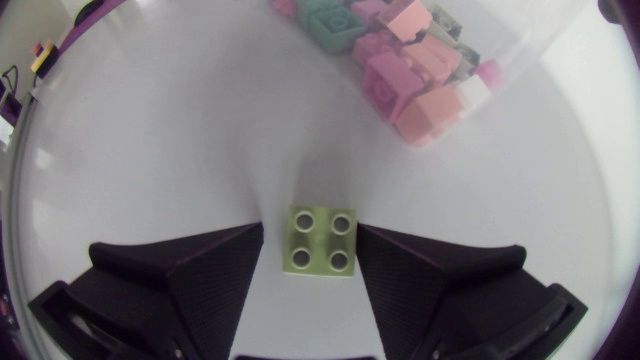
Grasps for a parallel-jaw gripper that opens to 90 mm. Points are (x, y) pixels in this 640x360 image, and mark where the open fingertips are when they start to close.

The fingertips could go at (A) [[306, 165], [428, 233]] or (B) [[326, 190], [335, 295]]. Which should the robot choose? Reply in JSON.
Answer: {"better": "B", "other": "misses"}

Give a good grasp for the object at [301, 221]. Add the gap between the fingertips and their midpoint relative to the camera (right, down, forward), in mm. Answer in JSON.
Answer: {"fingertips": [[265, 239], [372, 243]], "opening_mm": 54, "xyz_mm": [4, 37, 109]}

